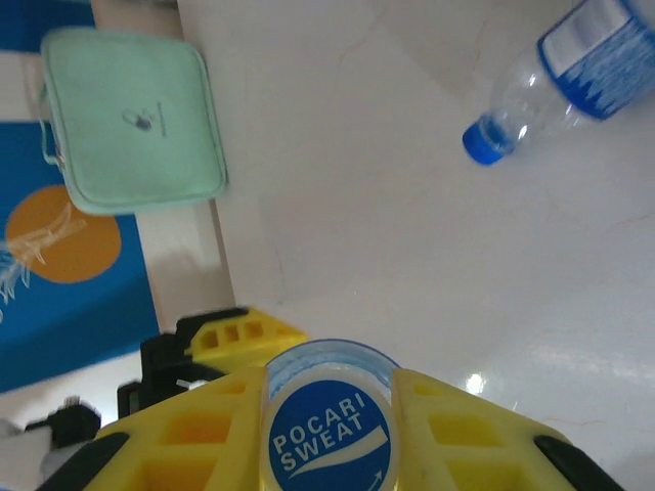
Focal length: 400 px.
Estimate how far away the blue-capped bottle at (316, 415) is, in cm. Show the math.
Real size ≈ 2.3 cm
Edges: (264, 415), (393, 415)
Size in pixels = 393 − 264 = 129 px
Distance from the camera = focal length × real size ÷ size in pixels = 400 × 2.3 ÷ 129 = 7.1 cm
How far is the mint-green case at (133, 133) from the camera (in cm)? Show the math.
Real size ≈ 26.2 cm
Edges: (130, 34), (137, 209)
Size in pixels = √((137 − 130)² + (209 − 34)²) = 175 px
Distance from the camera = focal length × real size ÷ size in pixels = 400 × 26.2 ÷ 175 = 59.9 cm
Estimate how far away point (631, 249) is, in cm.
23.5
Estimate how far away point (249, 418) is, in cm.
6.8
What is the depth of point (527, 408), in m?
0.308
